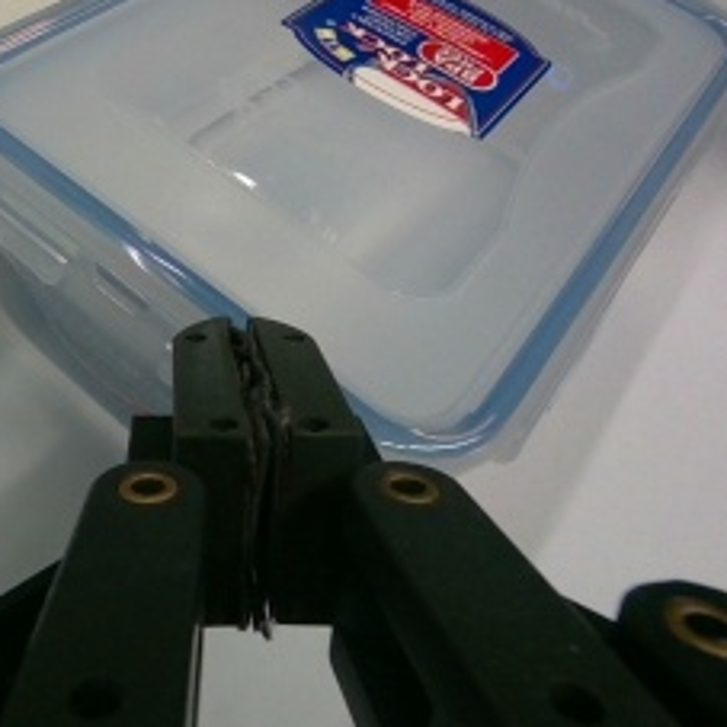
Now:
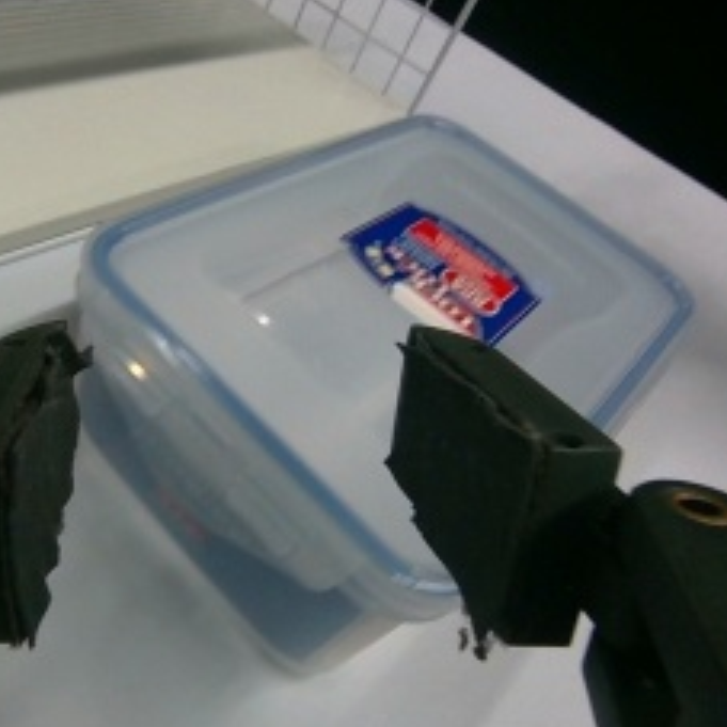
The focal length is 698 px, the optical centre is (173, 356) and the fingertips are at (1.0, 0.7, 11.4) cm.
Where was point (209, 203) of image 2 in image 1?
[104, 6]
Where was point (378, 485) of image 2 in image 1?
[360, 334]
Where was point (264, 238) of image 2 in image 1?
[180, 39]
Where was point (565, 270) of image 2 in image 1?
[580, 24]
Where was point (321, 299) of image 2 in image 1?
[263, 102]
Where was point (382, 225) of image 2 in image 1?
[336, 0]
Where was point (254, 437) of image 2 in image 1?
[182, 288]
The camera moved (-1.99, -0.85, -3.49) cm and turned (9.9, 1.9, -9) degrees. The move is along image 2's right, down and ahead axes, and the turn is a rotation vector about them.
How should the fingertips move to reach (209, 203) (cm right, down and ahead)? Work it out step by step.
Match in image 1: (104, 6)
Lens distortion: small
Corrected for the turn = (104, 6) rotated by (-9.9, -1.9, 9) degrees = (129, 138)
Shift in x = 129 − 209 = -80 px
Pixels from centre = 129 − 173 = -44 px
Depth = (focal length × move right − pixels from centre × move ahead) / shift = (698 × (-1.99) − (-44) × (-3.49)) / (-80) = (-1389.02 − 153.56) / (-80) = -1542.58 / (-80) = 19.3 cm
Right of the camera = (x − centre x) × depth / focal length = (209 − 173) × 19.3 / 698 = 1.0 cm
Down from the camera = (y − centre y) × depth / focal length = (203 − 356) × 19.3 / 698 = -4.2 cm
From the fingertips = (right, down, depth) − fingertips = (1.0, -4.2, 19.3) − (1.0, 0.7, 11.4) = (0.0, -4.9, 7.9) cm
Between the fingers? no
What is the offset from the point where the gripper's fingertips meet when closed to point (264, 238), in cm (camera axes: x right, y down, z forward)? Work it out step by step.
Match in image 1: (180, 39)
Lens distortion: small
Corrected for the turn = (180, 39) rotated by (-9.9, -1.9, 9) degrees = (195, 178)
Shift in x = 195 − 264 = -69 px
Pixels from centre = 195 − 173 = 22 px
Depth = (focal length × move right − pixels from centre × move ahead) / shift = (698 × (-1.99) − 22 × (-3.49)) / (-69) = (-1389.02 − (-76.78)) / (-69) = -1312.24 / (-69) = 19.0 cm
Right of the camera = (x − centre x) × depth / focal length = (264 − 173) × 19.0 / 698 = 2.5 cm
Down from the camera = (y − centre y) × depth / focal length = (238 − 356) × 19.0 / 698 = -3.2 cm
From the fingertips = (right, down, depth) − fingertips = (2.5, -3.2, 19.0) − (1.0, 0.7, 11.4) = (1.5, -3.9, 7.6) cm
Between the fingers? no
